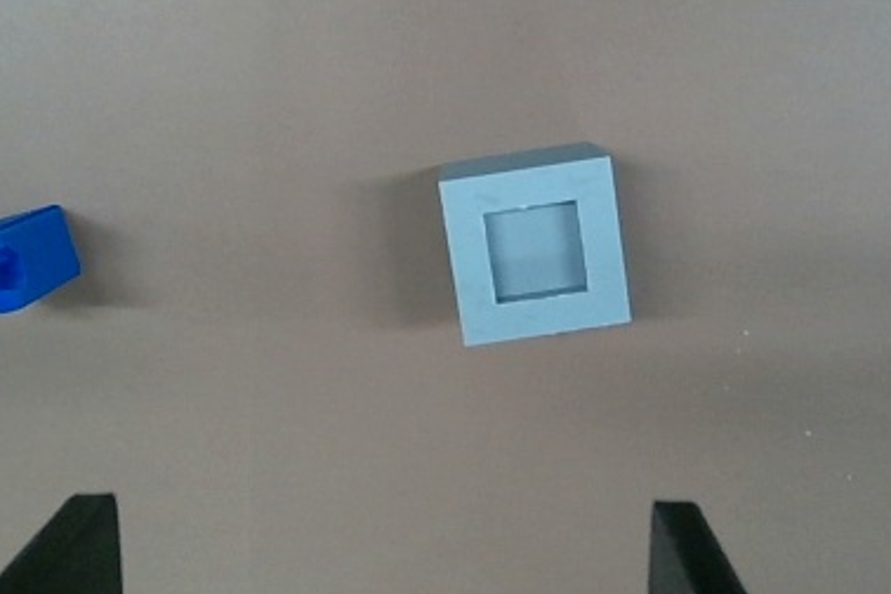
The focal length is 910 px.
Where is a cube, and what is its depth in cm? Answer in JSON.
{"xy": [529, 220], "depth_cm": 48.5}
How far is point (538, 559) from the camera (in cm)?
58.7
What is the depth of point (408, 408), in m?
0.57
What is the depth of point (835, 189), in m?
0.56
